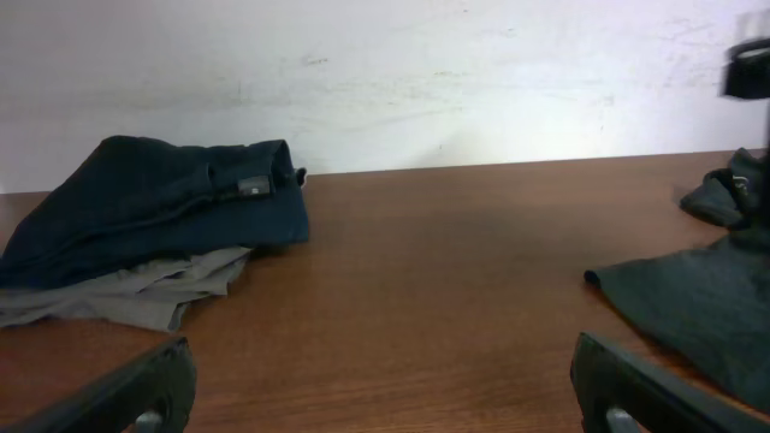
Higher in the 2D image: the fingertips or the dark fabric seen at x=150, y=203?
In the 2D image, the dark fabric seen at x=150, y=203 appears higher than the fingertips.
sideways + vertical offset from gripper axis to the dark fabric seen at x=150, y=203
Move the gripper 22 centimeters to the left and 8 centimeters down.
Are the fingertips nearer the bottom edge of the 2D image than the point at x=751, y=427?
No.
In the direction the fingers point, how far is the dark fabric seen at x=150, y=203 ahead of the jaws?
Estimated 26 centimeters.
